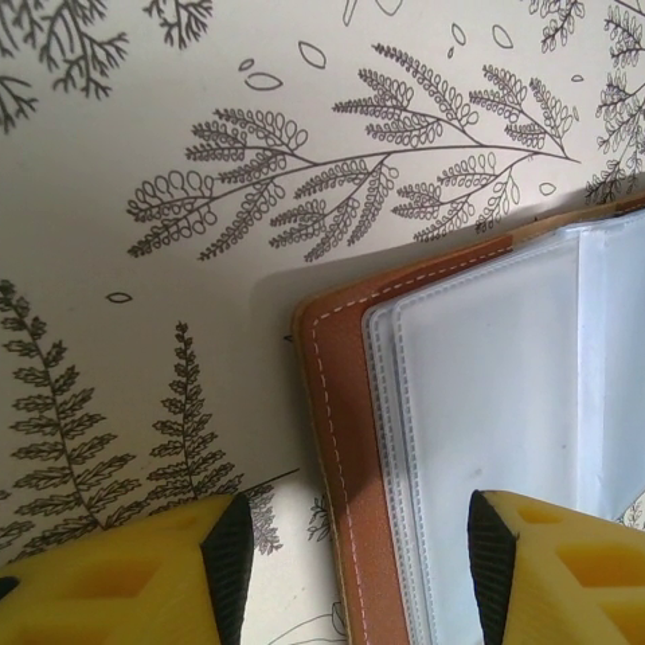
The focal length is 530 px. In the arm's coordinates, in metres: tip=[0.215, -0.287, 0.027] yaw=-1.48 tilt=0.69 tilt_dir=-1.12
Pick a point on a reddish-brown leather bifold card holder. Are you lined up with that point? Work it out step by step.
Reddish-brown leather bifold card holder: at (335, 405)
Where the gripper would land, going straight down: (342, 502)
Offset right in the picture ≈ -0.002 m
Offset up in the picture ≈ 0.020 m
Picture right, in the arm's axes = (cos(yaw), sin(yaw)) = (cos(-1.48), sin(-1.48)) = (0.091, -0.996)
Picture up, in the arm's axes = (-sin(yaw), cos(yaw)) = (0.996, 0.091)
Move = offset right × picture right + offset up × picture up = -0.002 × (0.091, -0.996) + 0.020 × (0.996, 0.091) = (0.020, 0.004) m
New position = tip + move = (0.215, -0.287) + (0.020, 0.004) = (0.235, -0.283) m
Length of the move = √(0.020² + 0.004²) = 0.02040 m
Lined up (within 0.02 m)? 0.02040 ≥ 0.02, so no
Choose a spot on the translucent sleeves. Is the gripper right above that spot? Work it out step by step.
Translucent sleeves: at (520, 364)
Where the gripper would land, going straight down: (342, 502)
Offset right in the picture ≈ 0.050 m
Offset up in the picture ≈ 0.018 m
Picture right, in the arm's axes = (cos(yaw), sin(yaw)) = (cos(-1.48), sin(-1.48)) = (0.091, -0.996)
Picture up, in the arm's axes = (-sin(yaw), cos(yaw)) = (0.996, 0.091)
Move = offset right × picture right + offset up × picture up = 0.050 × (0.091, -0.996) + 0.018 × (0.996, 0.091) = (0.022, -0.048) m
New position = tip + move = (0.215, -0.287) + (0.022, -0.048) = (0.237, -0.335) m
Length of the move = √(0.022² + (-0.048)²) = 0.053 m
Lined up (within 0.02 m)? 0.053 ≥ 0.02, so no
